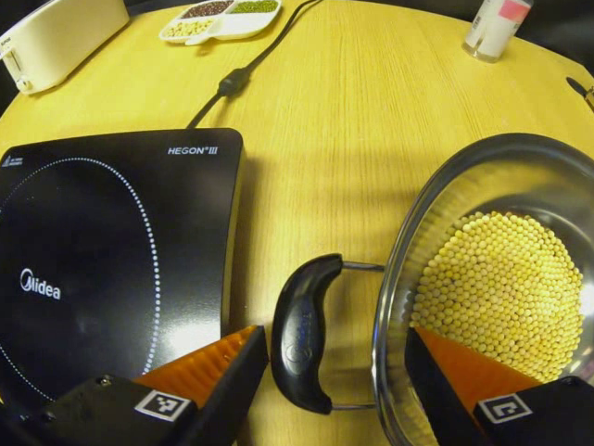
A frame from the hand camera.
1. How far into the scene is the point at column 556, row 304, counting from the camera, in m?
0.167
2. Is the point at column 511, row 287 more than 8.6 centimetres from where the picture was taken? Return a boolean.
true
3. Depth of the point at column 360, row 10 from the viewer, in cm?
36.2
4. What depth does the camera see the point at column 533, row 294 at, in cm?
17.3
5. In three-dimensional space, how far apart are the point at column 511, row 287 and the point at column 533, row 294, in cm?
2.5
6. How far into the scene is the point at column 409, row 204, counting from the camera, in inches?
8.5
